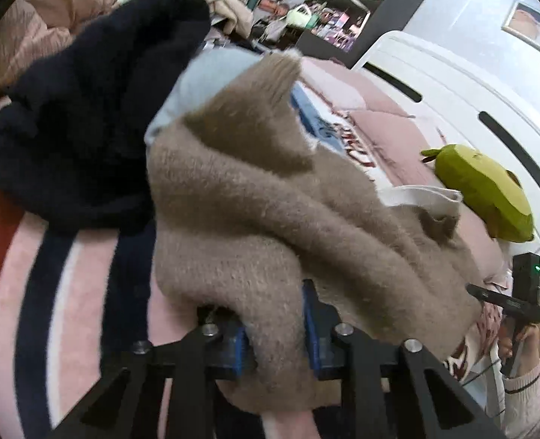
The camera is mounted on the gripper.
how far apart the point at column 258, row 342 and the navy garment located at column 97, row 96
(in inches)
7.7 inches
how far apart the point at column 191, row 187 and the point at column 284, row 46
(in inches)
62.5 inches
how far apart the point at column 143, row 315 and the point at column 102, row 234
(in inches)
3.0 inches
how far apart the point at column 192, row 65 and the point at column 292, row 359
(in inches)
8.8 inches
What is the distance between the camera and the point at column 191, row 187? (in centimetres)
10.5 centimetres
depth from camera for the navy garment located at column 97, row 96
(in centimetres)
12.1 centimetres
